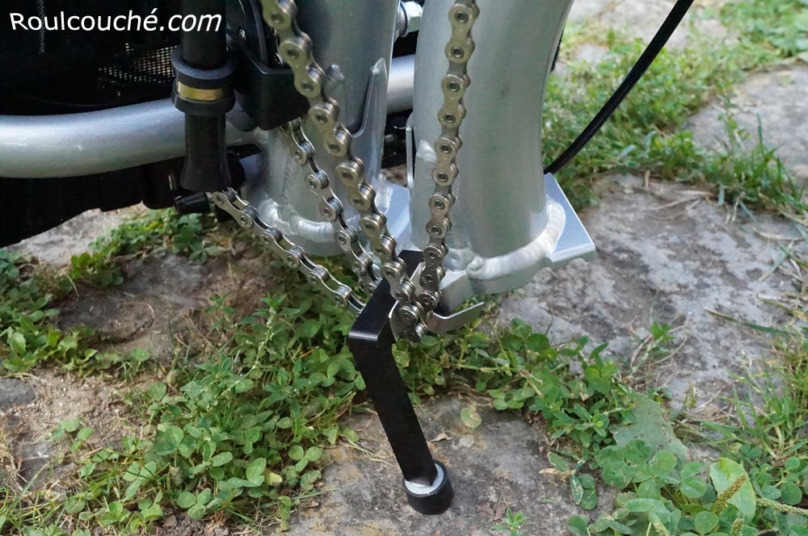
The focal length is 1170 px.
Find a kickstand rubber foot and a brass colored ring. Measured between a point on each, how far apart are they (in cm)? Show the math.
Kickstand rubber foot: at (431, 493), depth ≈ 62.1 cm
Brass colored ring: at (199, 94), depth ≈ 54.8 cm
Offset in the image plane ≈ 22.9 cm
Depth offset = 62.1 − 54.8 = 7.3 cm
Total distance = √(offset in the image plane² + depth offset²) = √(22.9² + 7.3²) = 24.0 cm
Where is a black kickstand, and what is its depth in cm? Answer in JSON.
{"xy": [397, 401], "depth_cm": 60.0}
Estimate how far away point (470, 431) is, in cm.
67.8
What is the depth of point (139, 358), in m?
0.710
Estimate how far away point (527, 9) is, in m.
0.539
